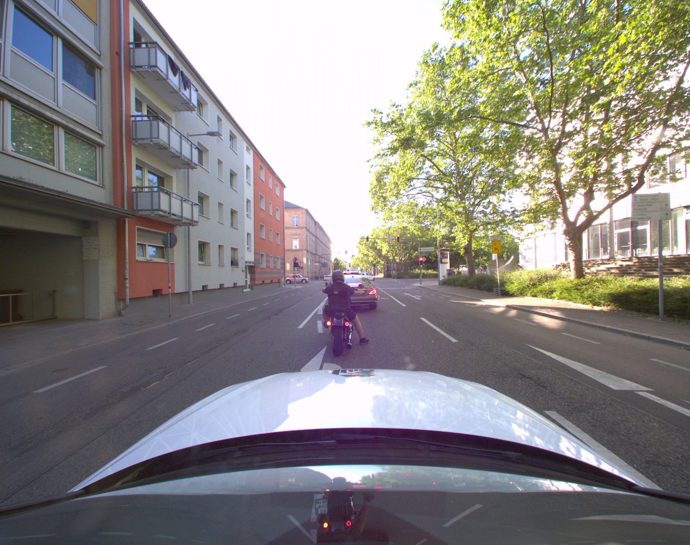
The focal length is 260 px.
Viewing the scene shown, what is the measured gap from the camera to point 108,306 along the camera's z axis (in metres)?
9.11

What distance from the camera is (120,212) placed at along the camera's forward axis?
866 cm

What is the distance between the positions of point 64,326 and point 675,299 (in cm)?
1758

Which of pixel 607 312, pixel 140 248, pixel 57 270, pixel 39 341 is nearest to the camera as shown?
pixel 39 341

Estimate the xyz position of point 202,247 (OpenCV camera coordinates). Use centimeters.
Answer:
(-875, -140, 1538)

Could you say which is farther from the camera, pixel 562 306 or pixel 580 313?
pixel 562 306

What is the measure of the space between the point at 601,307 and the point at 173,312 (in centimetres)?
1616

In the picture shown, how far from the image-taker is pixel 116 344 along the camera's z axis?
625 cm

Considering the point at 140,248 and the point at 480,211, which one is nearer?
the point at 140,248

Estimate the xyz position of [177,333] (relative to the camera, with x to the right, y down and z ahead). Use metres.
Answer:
(-4.76, 1.71, 7.13)

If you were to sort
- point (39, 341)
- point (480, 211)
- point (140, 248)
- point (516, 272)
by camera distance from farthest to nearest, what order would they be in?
point (480, 211)
point (516, 272)
point (140, 248)
point (39, 341)

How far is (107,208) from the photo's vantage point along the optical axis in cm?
818

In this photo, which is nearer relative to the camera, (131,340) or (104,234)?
(131,340)

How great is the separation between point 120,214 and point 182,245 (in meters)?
4.14

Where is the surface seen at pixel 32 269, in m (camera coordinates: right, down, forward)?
(-11.17, -0.06, 9.08)

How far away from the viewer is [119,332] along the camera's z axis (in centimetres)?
743

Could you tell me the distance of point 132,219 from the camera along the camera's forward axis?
395 inches

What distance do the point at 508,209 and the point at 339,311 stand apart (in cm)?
2087

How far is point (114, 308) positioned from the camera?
9337mm

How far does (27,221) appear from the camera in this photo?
735 centimetres

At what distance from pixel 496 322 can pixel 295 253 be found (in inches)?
1722

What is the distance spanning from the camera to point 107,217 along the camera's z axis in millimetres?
8986

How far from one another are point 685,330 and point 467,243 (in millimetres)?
15380
